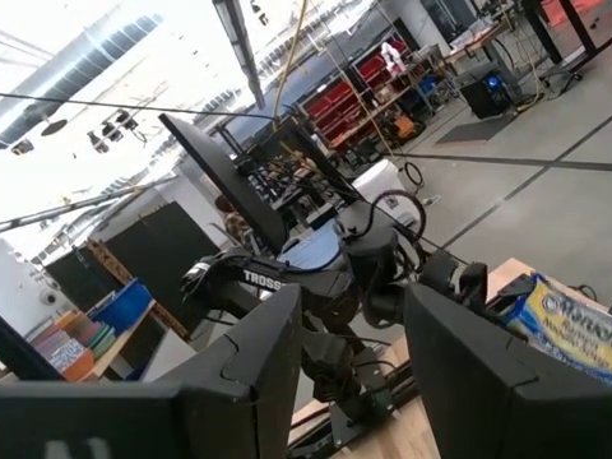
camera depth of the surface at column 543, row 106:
158.1 in.
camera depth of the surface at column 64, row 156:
174.1 in.
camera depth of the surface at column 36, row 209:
161.2 in.
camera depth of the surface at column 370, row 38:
203.2 in.
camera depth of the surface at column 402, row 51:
205.4 in.
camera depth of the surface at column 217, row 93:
193.7 in.
